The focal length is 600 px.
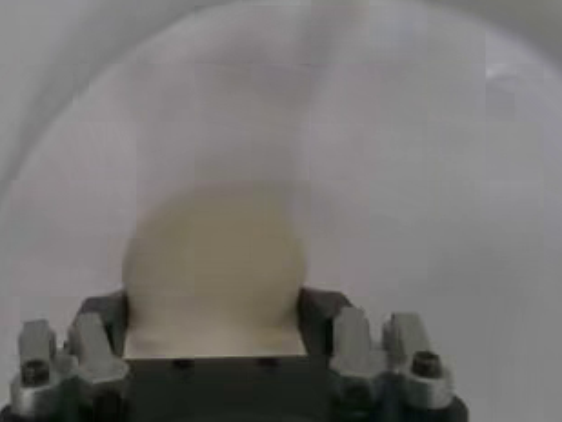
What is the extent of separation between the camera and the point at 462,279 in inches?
11.46

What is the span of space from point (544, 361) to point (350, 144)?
134 millimetres

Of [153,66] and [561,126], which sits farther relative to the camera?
[561,126]

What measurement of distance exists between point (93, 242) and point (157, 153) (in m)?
0.048

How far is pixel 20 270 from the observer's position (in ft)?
0.809

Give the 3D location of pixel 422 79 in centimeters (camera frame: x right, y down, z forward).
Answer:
(6.3, -6.0, 27.8)

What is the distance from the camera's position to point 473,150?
0.286 metres

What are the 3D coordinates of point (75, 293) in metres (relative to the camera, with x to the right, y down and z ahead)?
(-0.091, 0.037, 0.258)

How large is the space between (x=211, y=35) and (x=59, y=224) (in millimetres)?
105

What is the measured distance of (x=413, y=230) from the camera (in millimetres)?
287

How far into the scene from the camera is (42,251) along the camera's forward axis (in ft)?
0.816

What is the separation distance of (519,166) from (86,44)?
0.207m

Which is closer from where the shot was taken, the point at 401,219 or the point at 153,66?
the point at 153,66

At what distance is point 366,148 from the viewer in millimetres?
280

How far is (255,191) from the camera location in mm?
275

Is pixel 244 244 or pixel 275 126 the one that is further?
pixel 275 126

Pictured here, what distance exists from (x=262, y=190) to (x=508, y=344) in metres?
0.134

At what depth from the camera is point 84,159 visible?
9.75 inches

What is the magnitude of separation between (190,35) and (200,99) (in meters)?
0.028

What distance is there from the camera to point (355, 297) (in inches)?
11.24

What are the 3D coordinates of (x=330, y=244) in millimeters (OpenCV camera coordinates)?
(21, 15, 282)
